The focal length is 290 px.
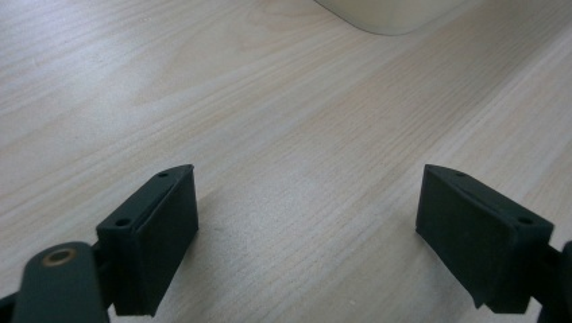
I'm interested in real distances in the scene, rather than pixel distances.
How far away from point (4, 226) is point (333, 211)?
0.116 metres

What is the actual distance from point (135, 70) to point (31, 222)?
0.077m

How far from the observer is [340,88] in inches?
5.48

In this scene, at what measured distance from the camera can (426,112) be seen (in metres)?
0.134

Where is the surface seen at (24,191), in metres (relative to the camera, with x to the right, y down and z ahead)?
(-0.097, 0.011, 0.108)

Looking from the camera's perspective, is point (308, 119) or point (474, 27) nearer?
point (308, 119)

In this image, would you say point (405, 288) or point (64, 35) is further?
point (64, 35)

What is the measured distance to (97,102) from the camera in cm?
12.9

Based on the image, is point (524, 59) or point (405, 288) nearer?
point (405, 288)

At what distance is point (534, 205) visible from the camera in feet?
0.371

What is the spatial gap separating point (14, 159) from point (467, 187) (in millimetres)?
158

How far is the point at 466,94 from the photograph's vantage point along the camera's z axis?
0.141 metres

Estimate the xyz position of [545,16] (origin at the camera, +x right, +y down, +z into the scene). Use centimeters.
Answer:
(15.7, -8.8, 17.6)

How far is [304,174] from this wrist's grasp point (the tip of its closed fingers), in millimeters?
4

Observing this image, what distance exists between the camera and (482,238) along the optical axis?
0.068 meters

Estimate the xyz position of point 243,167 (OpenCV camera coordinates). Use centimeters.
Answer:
(-1.7, 0.2, 11.6)

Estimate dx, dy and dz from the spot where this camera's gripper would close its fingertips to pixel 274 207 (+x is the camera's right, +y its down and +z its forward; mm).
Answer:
(-14, 10, -5)

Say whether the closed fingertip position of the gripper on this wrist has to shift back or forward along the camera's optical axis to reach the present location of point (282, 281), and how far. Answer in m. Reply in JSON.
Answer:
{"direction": "back", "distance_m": 0.018}

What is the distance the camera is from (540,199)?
11.4 centimetres

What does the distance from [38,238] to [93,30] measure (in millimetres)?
111

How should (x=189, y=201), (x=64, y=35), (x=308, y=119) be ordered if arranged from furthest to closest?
(x=64, y=35) → (x=308, y=119) → (x=189, y=201)

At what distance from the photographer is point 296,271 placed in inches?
3.83

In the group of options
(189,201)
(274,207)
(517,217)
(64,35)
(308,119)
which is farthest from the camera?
(64,35)

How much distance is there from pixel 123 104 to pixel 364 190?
0.362 feet

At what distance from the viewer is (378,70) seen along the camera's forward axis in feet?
0.480

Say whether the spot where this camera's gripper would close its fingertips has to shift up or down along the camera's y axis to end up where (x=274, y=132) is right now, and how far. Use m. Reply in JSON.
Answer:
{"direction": "up", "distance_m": 0.020}

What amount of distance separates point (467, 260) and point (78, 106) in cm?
15.5
